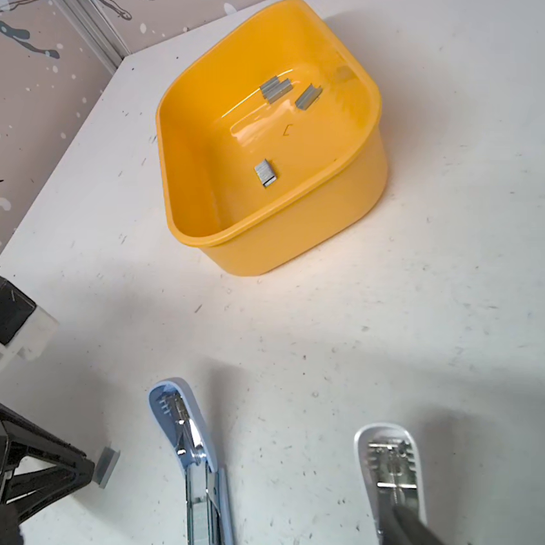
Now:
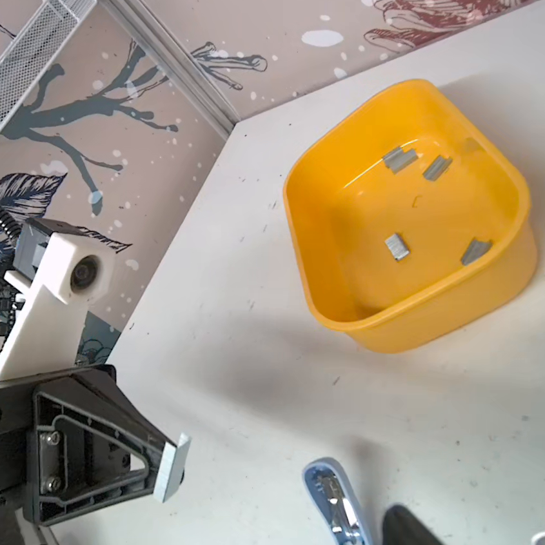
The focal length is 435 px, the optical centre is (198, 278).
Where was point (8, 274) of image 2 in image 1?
moved
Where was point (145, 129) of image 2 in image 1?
[19, 49]
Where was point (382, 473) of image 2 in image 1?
[232, 394]
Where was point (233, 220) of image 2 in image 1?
[112, 155]
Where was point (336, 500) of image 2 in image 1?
[183, 422]
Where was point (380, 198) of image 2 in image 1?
[255, 127]
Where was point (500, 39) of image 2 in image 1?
out of view
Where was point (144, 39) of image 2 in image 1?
out of view
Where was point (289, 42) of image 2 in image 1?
out of view
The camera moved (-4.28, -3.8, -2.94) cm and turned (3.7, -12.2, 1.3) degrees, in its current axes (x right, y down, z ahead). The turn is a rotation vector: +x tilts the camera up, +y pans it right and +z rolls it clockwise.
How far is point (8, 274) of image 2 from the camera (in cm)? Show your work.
In image 1: it moved, so can't triangulate
Depth by eye ≈ 24.0 cm
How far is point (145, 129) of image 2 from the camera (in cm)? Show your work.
In image 1: (19, 49)
Lens distortion: small, but non-square pixels can throw off triangulation
Depth by eye ≈ 82.2 cm
